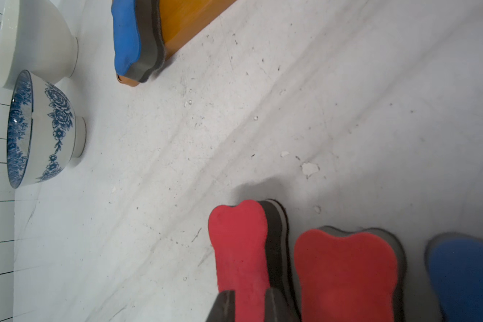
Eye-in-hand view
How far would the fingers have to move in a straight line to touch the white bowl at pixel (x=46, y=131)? 25.9 centimeters
